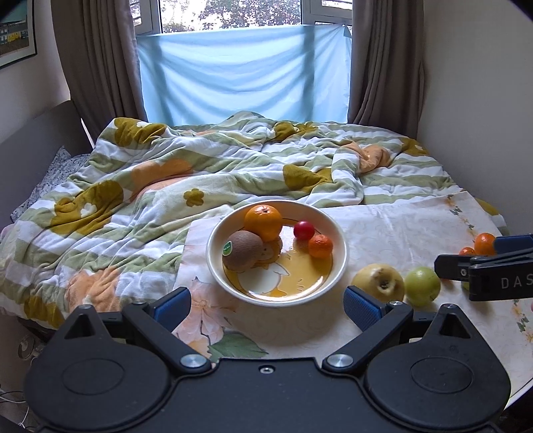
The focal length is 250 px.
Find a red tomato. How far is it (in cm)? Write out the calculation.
Location: (304, 230)
Edge pixels: (293, 230), (314, 230)
Size in the image = 314 - 293 = 21 px
Actual size ≈ 3.1 cm
Depth = focal length * actual size / size in the image = 250 * 3.1 / 21 = 36.9 cm
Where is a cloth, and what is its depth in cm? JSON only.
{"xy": [387, 41], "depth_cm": 92.2}
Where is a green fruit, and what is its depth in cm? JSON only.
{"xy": [422, 283], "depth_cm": 26.5}
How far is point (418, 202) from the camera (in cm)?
46.5
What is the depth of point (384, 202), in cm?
73.2
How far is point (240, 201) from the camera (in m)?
0.76
